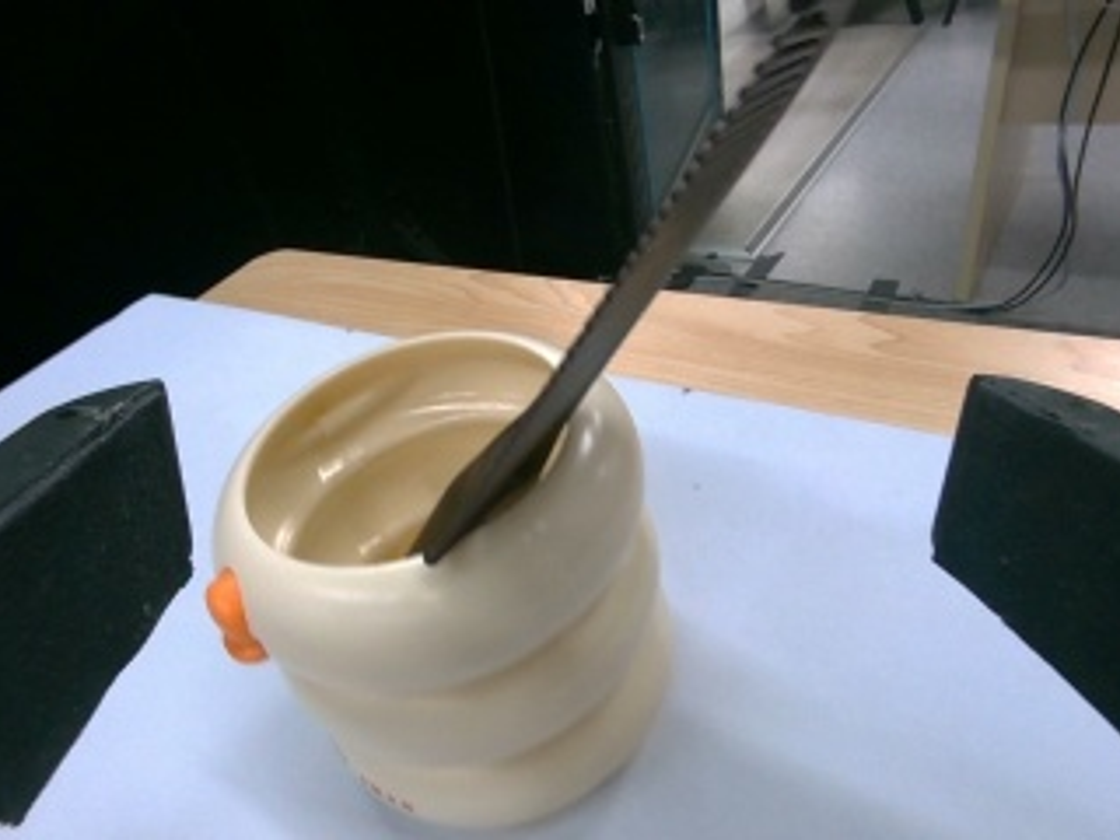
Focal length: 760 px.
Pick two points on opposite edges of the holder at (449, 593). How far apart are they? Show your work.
Actual size ~ 10.0 cm
Opposite edges: (223, 619), (655, 550)
Apparent size = sqrt((655 - 223)**2 + (619 - 550)**2) = 437 px
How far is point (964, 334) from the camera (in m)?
0.337
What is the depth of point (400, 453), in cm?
20.9
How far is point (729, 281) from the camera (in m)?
1.649
